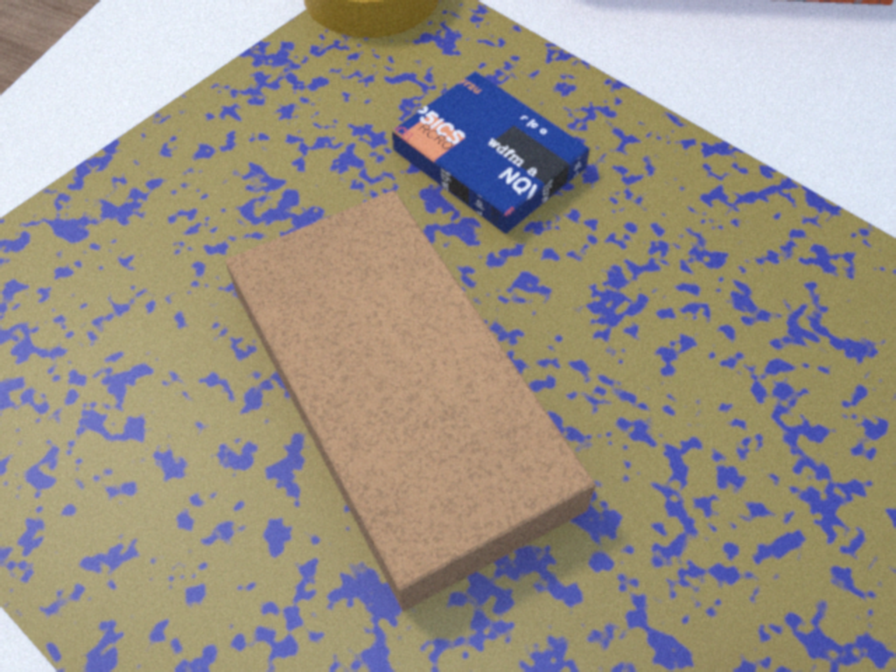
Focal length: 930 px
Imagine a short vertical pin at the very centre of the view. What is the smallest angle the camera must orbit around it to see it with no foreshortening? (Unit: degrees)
About 58 degrees.
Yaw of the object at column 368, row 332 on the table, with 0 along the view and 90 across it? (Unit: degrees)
About 29 degrees.
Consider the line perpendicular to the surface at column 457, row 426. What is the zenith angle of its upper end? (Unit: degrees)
About 0 degrees.
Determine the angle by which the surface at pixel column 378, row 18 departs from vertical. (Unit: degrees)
About 0 degrees.
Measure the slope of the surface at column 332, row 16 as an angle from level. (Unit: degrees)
About 90 degrees.
